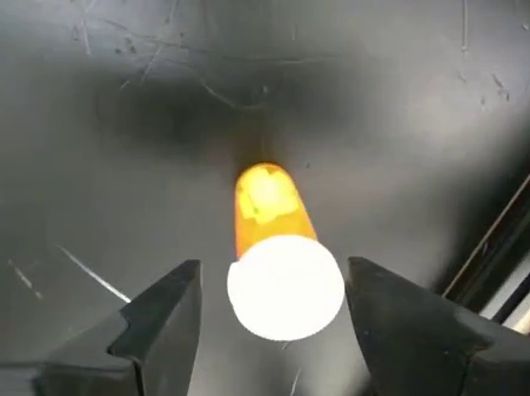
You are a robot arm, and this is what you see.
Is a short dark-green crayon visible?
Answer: No
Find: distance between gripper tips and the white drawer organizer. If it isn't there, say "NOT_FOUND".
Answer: NOT_FOUND
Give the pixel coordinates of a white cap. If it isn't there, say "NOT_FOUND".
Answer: x=284, y=287
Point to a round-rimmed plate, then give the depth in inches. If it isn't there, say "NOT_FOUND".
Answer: NOT_FOUND
